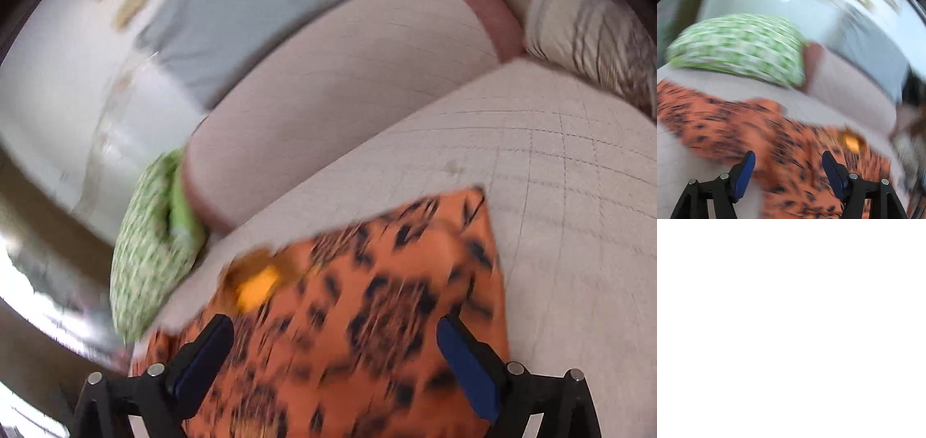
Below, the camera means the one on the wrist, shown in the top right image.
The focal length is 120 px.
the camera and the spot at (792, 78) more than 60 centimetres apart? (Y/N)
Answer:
N
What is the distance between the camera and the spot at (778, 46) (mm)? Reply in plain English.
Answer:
The range from the camera to the spot at (778, 46) is 371 millimetres.
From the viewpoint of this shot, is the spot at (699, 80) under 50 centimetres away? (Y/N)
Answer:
Y
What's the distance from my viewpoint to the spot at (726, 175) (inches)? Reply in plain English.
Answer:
The estimated depth of the spot at (726, 175) from the camera is 2.5 inches.
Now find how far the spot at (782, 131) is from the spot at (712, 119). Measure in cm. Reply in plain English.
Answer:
The spot at (712, 119) and the spot at (782, 131) are 15.0 centimetres apart.
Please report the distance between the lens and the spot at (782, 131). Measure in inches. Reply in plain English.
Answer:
From where the picture was taken, the spot at (782, 131) is about 10.0 inches away.
